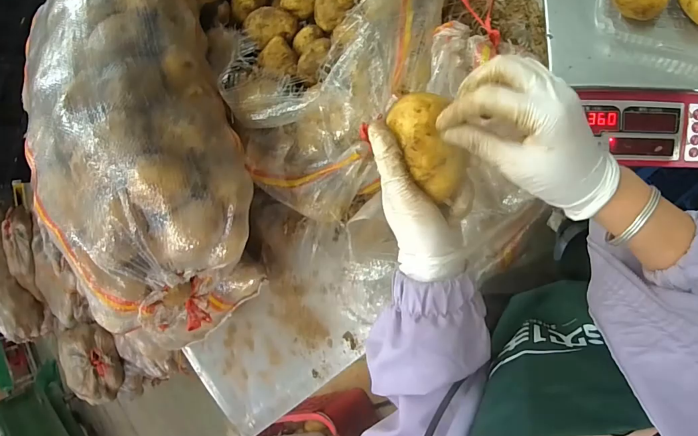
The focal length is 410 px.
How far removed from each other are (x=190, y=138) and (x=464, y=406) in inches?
15.38

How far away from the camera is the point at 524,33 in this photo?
0.492 metres

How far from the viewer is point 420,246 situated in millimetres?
281

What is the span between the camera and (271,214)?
2.391 feet

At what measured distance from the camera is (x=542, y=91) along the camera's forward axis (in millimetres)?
215

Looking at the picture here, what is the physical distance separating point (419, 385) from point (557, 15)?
1.354ft

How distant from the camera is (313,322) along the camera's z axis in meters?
0.711

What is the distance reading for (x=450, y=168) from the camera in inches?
10.95

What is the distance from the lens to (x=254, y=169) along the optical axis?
0.578 m

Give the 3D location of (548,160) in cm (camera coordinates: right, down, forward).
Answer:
(11.7, -3.6, 22.2)

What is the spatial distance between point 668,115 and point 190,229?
1.814 ft

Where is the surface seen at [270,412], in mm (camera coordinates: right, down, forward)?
(-190, 400, 799)

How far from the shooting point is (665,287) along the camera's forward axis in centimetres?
23.4

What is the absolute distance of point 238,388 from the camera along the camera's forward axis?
844mm

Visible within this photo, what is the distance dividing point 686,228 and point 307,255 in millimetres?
571

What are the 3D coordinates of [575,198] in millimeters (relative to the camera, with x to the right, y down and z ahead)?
(147, -14, 239)
